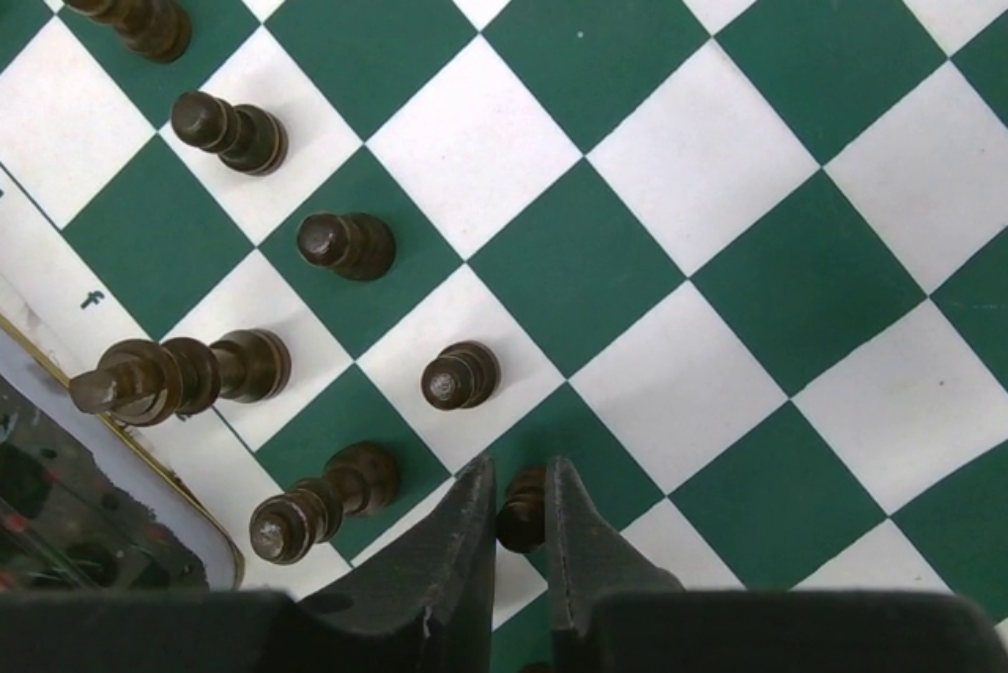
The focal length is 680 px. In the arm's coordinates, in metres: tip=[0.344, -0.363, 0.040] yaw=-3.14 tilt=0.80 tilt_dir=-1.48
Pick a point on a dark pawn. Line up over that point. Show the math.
Dark pawn: pixel (520, 513)
Going straight down, the gripper lands at: (532, 457)
Offset right in the image ≈ 0.000 m
Offset up in the image ≈ -0.007 m
Image right, in the arm's axes = (cos(yaw), sin(yaw)) = (cos(-3.14), sin(-3.14)) = (-1.000, -0.002)
Image up, in the arm's axes = (-sin(yaw), cos(yaw)) = (0.002, -1.000)
Move = offset right * image right + offset up * image up = 0.000 * (-1.000, -0.002) + (-0.007) * (0.002, -1.000) = (0.000, 0.007) m
Target = tip + move = (0.344, -0.363) + (0.000, 0.007) = (0.344, -0.356) m
Length of the move = sqrt(0.000^2 + 0.007^2) = 0.007 m
Lined up before the move (within 0.02 m)? 0.007 < 0.02, so yes
